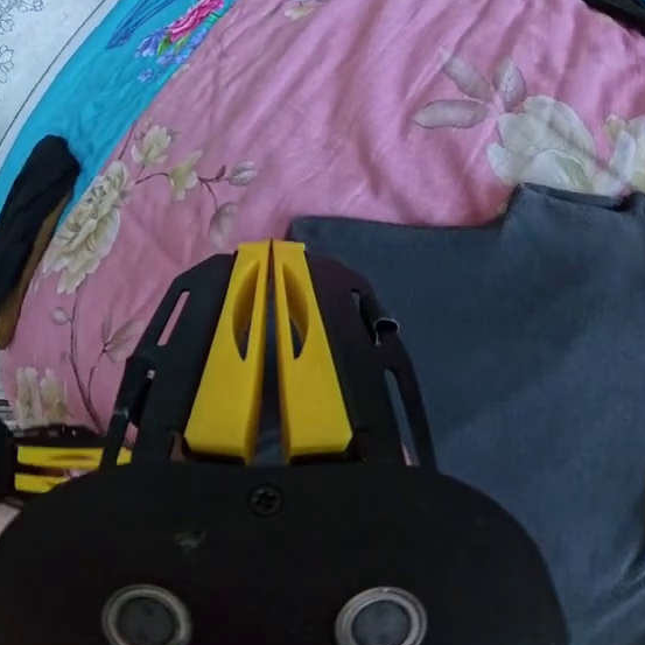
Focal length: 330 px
How far is point 179,414 located from point 364,423? (Unit: inches)
=> 1.5 in
I'd like the distance from the camera to point 474,30. (Unit: inches)
=> 7.6 in
Is point 498,279 nearer than 5.1 in to the camera or not?
=> No
